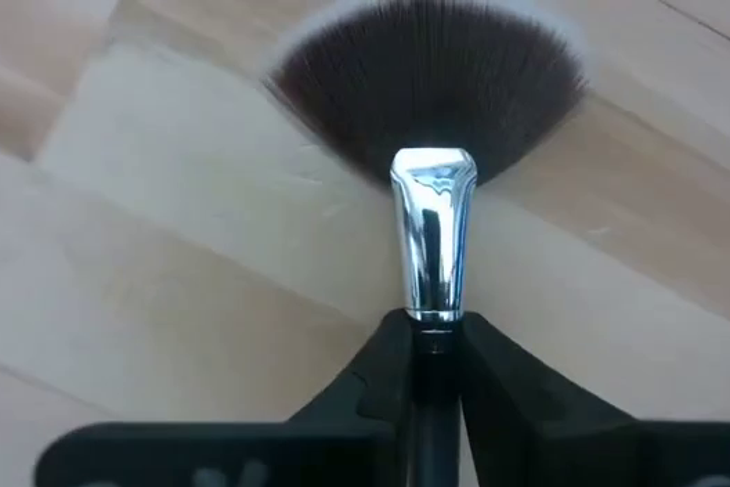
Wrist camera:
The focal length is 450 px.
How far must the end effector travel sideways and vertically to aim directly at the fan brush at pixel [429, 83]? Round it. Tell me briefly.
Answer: Move the gripper 0 cm to the left and 6 cm up.
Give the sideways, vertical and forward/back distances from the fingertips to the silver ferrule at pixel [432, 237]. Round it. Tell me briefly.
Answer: You'd move 0 cm to the left, 3 cm up and 1 cm back.
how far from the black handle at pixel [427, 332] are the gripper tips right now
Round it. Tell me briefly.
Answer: Around 2 cm, I'd say.
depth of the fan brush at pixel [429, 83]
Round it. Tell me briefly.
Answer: Maybe 9 cm.
